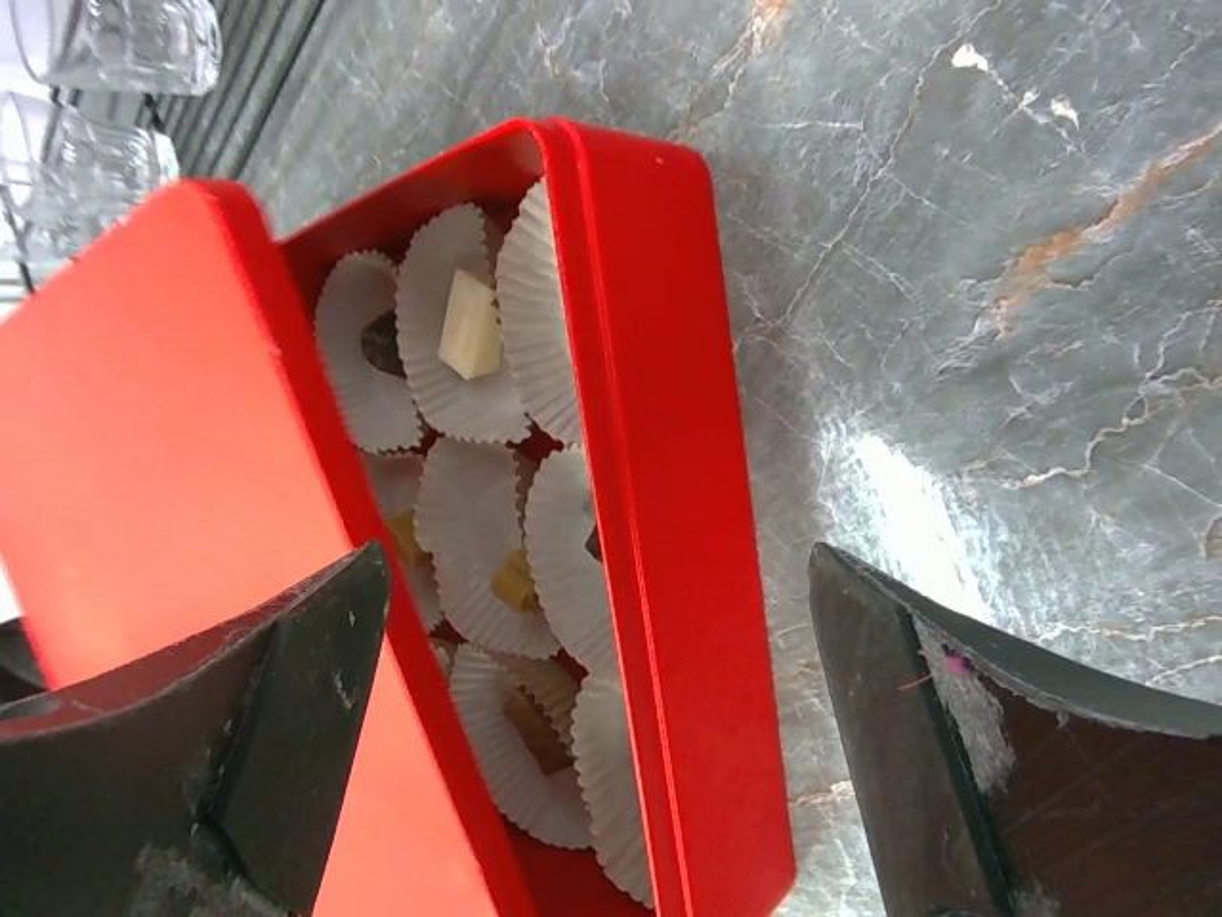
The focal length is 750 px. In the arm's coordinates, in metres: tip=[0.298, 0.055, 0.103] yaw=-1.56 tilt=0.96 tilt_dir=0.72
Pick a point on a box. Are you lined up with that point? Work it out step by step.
Box: pixel (667, 476)
Where the gripper would land if it went straight down: (813, 486)
Offset right in the image ≈ -0.021 m
Offset up in the image ≈ 0.007 m
Image right, in the arm's axes = (cos(yaw), sin(yaw)) = (cos(-1.56), sin(-1.56)) = (0.011, -1.000)
Image up, in the arm's axes = (-sin(yaw), cos(yaw)) = (1.000, 0.011)
Move = offset right × image right + offset up × image up = -0.021 × (0.011, -1.000) + 0.007 × (1.000, 0.011) = (0.007, 0.021) m
Target = tip + move = (0.298, 0.055) + (0.007, 0.021) = (0.305, 0.076) m
Distance to move = √(0.007² + 0.021²) = 0.022 m
Lined up (within 0.02 m)? 0.022 ≥ 0.02, so no
